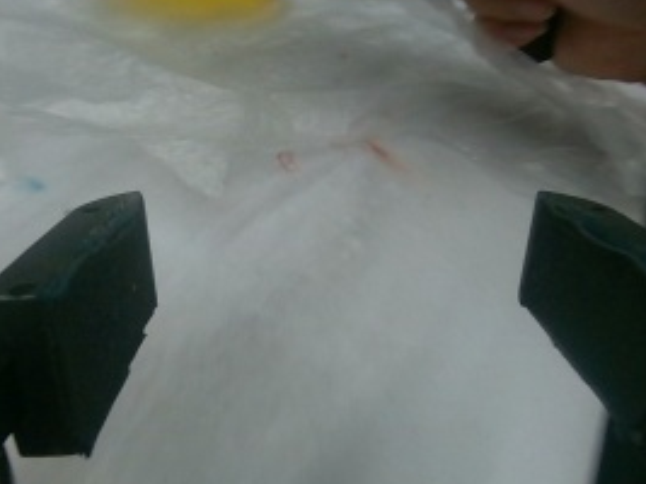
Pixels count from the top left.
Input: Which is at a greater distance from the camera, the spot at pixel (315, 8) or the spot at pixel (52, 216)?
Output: the spot at pixel (315, 8)
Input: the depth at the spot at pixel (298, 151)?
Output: 24.9 centimetres
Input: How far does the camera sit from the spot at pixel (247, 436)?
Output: 15.6 centimetres
